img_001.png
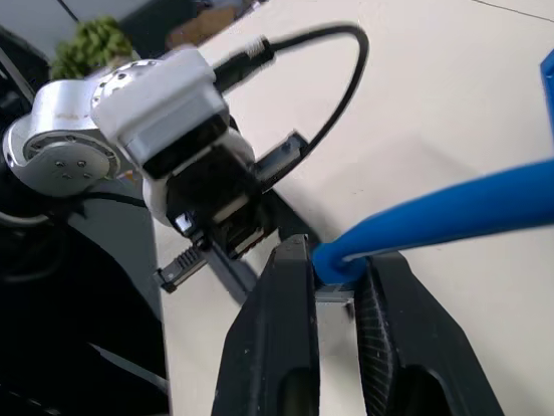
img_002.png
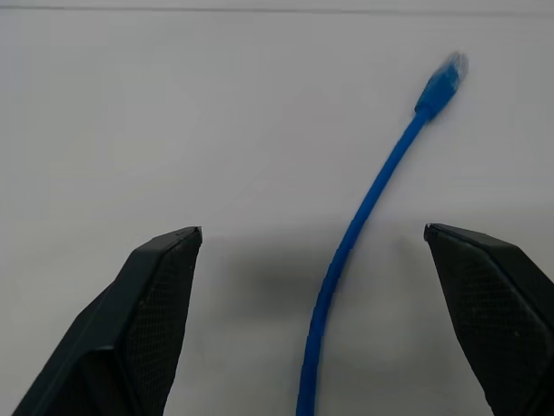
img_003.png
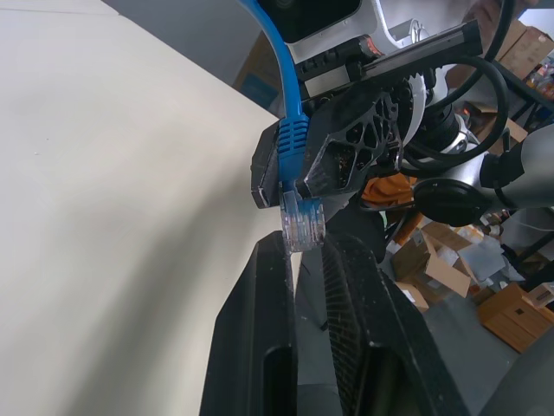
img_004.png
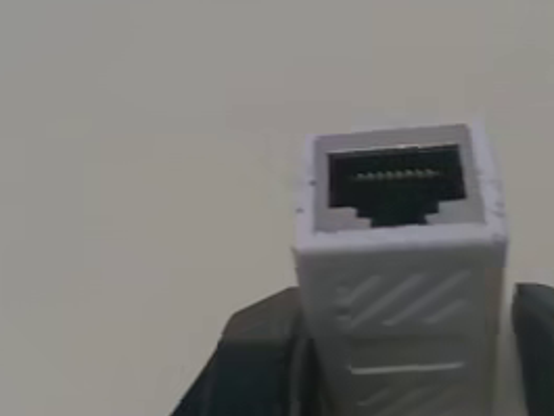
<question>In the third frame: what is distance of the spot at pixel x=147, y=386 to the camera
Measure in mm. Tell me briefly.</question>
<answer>The camera is 164 millimeters from the spot at pixel x=147, y=386.</answer>
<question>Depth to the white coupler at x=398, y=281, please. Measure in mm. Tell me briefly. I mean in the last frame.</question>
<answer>It's about 78 millimeters away.</answer>
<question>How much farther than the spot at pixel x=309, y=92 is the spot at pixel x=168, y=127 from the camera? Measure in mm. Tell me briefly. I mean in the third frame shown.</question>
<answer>Looks like 211 millimeters.</answer>
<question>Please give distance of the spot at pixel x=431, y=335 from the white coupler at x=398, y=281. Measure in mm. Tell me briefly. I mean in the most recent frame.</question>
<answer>roughly 9 millimeters</answer>
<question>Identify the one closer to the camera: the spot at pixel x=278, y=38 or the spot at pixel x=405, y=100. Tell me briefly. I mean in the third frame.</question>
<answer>Looks like the spot at pixel x=278, y=38.</answer>
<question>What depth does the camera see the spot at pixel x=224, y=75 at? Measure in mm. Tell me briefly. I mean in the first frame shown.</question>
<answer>Looks like 165 millimeters.</answer>
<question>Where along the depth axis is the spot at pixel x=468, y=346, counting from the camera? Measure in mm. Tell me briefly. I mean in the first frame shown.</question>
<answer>The spot at pixel x=468, y=346 sits about 62 millimeters away.</answer>
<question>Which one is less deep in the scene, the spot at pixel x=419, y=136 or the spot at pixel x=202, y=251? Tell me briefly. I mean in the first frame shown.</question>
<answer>the spot at pixel x=202, y=251</answer>
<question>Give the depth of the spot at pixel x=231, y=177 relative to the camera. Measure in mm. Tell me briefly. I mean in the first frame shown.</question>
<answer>The spot at pixel x=231, y=177 sits about 173 millimeters away.</answer>
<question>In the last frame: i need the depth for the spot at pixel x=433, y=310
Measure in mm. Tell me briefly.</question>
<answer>It's roughly 81 millimeters from the lens.</answer>
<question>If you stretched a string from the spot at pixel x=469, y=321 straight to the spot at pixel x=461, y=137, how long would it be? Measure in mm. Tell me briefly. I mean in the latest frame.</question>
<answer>I'd say 19 millimeters.</answer>
